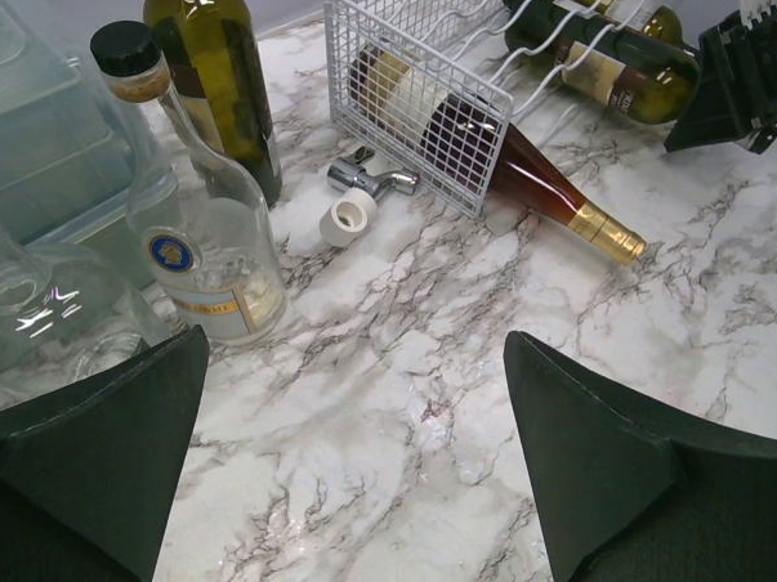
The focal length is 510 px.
Relative to the olive-green wine bottle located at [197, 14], is the black cap located at [125, 50] farther from or closer to the camera?
Answer:
Closer.
In the picture, would the gold cap located at [593, 224] be moved right or left to get to the olive-green wine bottle?
Answer:
Left.
Should the gripper move to the right or to the left in order to line up with the black cap located at [125, 50]?
Answer:
Left.
To put the gold cap located at [593, 224] at the black cap located at [125, 50], which way in the frame must it move? Answer with up or down.
Answer:
Up.
Using the gold cap located at [593, 224] as the origin, is the olive-green wine bottle up or down along the image's vertical axis?
Answer:
Up.
If the camera-carrying gripper advances 0.5m, do the fingertips travel past the point even with the gold cap located at [593, 224]?
Answer:
Yes.
